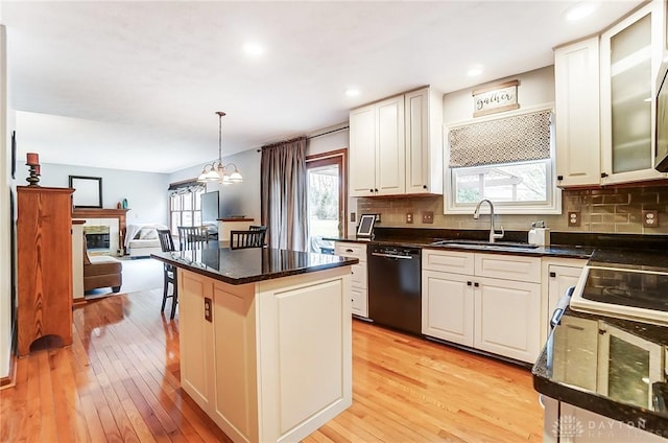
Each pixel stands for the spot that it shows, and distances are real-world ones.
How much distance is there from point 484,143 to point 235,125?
326 centimetres

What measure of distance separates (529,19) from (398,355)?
2.63 m

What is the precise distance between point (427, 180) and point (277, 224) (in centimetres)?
284

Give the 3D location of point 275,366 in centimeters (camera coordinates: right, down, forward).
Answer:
(-29, 71, 156)

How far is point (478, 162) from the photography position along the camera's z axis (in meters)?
3.12

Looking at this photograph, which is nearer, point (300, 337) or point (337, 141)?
point (300, 337)

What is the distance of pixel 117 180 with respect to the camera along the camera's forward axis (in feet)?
30.1

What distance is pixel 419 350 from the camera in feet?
9.07

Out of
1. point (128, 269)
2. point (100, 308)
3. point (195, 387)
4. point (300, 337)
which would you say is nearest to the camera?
point (300, 337)

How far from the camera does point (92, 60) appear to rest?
2.55 meters

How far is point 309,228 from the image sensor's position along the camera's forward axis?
4.88 meters

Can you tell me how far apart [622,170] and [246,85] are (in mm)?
3121

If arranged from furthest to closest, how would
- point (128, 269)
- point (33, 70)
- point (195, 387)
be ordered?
point (128, 269)
point (33, 70)
point (195, 387)

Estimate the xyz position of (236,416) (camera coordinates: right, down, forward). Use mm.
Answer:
(-505, 1007, 1642)

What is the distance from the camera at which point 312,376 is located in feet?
5.71

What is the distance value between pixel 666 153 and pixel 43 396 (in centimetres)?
368

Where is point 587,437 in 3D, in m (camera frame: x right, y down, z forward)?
(0.41, 0.35, 0.52)

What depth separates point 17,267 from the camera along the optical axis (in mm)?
2803

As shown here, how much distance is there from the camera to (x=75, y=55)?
248cm

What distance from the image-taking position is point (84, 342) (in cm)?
300

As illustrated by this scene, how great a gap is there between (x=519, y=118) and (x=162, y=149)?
6343 mm

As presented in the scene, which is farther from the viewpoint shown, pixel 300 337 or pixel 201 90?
pixel 201 90

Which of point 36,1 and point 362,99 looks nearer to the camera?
point 36,1
